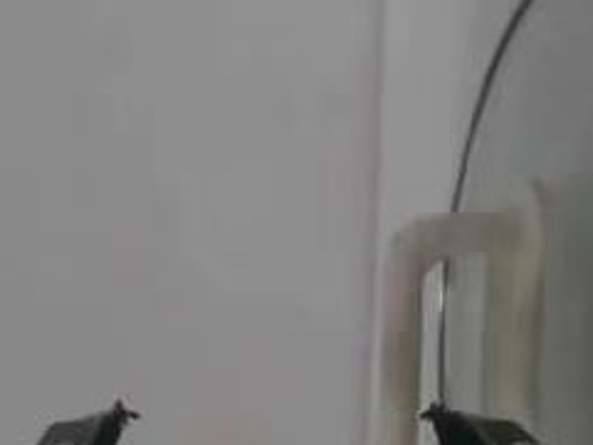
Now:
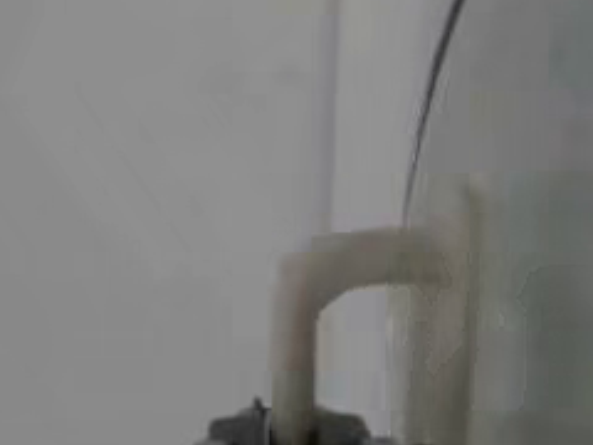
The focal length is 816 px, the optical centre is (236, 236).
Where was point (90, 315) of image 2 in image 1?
[161, 318]
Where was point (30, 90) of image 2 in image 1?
[110, 119]
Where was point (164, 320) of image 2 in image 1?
[227, 323]
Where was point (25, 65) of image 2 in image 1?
[105, 97]
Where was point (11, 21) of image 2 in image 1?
[93, 59]
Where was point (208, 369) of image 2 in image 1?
[266, 367]
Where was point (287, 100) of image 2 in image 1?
[336, 126]
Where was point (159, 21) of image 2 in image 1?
[222, 57]
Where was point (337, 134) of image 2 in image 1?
[380, 157]
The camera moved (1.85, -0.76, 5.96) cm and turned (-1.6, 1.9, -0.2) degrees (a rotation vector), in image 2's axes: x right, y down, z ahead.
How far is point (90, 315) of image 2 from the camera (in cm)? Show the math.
Match in image 1: (161, 318)
Lens distortion: small
With the camera's turn undone = (161, 318) rotated by (1.6, -1.9, 0.2) degrees = (134, 295)
Shift in x = 134 - 90 = 44 px
Pixels from centre = 134 - 236 = -102 px
Depth = (focal length × move right - pixels from centre × move ahead) / shift = (816 × 1.85 - (-102) × 5.96) / 44 = (1509.6 - (-607.92)) / 44 = 2117.52 / 44 = 48.1 cm
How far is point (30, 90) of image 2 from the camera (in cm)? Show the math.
Match in image 1: (110, 119)
Lens distortion: small
With the camera's turn undone = (110, 119) rotated by (1.6, -1.9, 0.2) degrees = (82, 94)
Shift in x = 82 - 30 = 52 px
Pixels from centre = 82 - 236 = -154 px
Depth = (focal length × move right - pixels from centre × move ahead) / shift = (816 × 1.85 - (-154) × 5.96) / 52 = (1509.6 - (-917.84)) / 52 = 2427.44 / 52 = 46.7 cm
